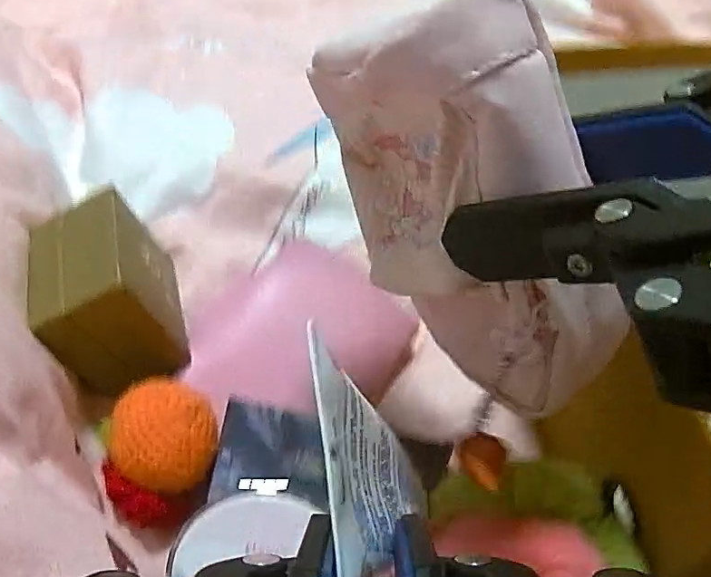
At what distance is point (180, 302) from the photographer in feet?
0.980

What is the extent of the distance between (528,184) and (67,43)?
380 millimetres

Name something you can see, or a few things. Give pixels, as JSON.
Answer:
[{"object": "thin printed packet", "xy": [359, 464]}]

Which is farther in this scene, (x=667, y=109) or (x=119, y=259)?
(x=119, y=259)

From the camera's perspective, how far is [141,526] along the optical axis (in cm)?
23.3

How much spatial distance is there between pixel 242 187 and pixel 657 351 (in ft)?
0.878

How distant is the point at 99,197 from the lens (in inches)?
10.48

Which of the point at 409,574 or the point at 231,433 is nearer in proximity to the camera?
the point at 409,574

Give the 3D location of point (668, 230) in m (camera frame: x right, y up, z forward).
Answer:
(0.048, 0.010, 0.097)

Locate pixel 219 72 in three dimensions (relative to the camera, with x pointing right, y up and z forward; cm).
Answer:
(-8.0, 12.9, 38.2)

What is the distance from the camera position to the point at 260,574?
10.0cm

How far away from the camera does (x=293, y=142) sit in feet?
1.163

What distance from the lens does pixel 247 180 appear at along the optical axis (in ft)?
1.095

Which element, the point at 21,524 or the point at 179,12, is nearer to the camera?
the point at 21,524

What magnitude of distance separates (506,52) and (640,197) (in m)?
0.046

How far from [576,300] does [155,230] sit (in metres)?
0.224

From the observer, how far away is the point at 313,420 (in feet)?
0.832

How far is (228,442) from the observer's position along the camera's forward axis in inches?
9.74
